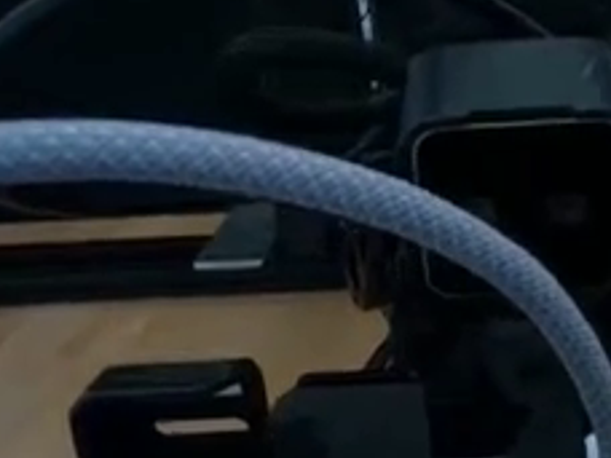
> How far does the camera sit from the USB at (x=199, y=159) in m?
0.068 meters
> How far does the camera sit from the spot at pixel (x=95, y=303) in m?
0.637 meters
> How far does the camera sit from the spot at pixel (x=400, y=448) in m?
0.151 meters
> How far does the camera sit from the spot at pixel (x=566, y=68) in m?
0.172 meters
